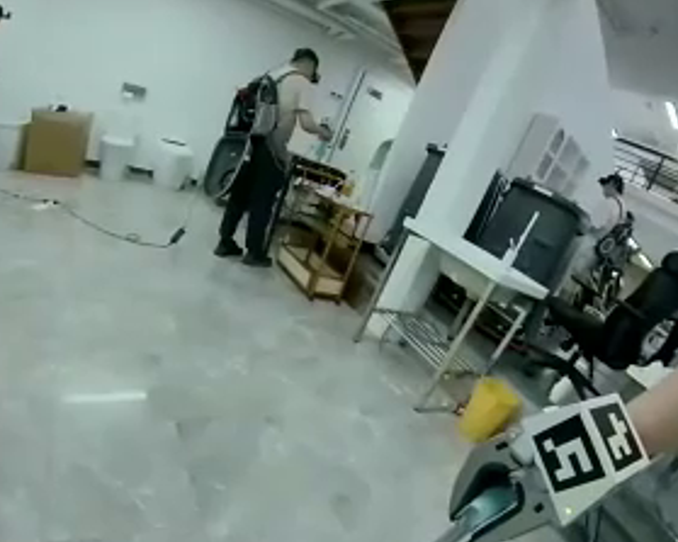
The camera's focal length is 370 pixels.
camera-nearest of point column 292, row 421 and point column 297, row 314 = point column 292, row 421
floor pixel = column 178, row 453
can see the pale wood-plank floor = No
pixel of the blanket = Blanket not visible
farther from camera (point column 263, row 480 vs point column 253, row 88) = point column 253, row 88
